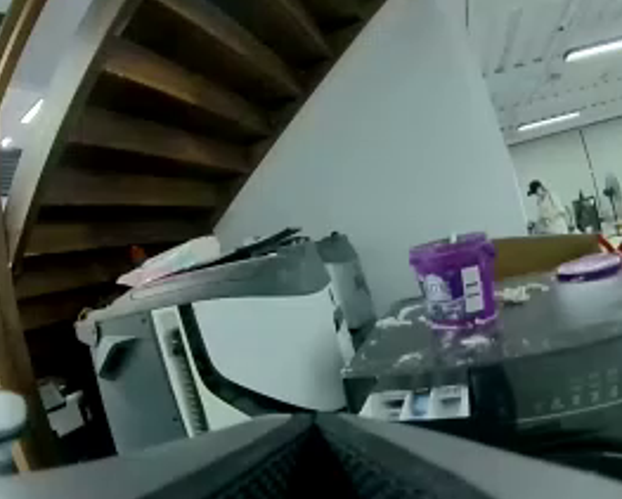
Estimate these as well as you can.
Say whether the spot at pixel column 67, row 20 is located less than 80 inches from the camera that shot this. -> Yes
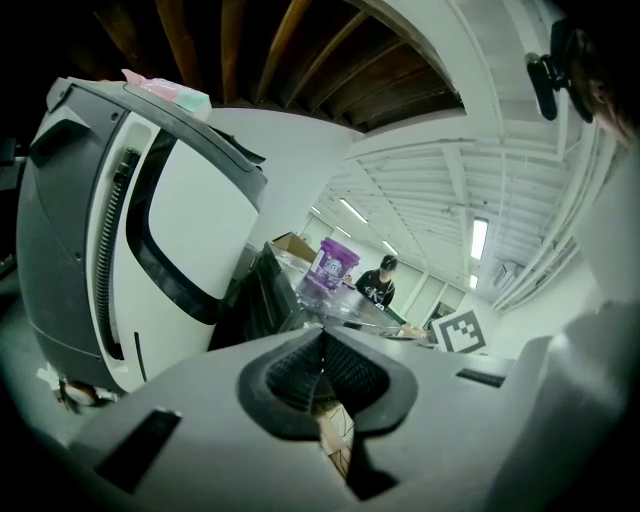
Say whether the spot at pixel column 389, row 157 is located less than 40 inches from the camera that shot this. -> No
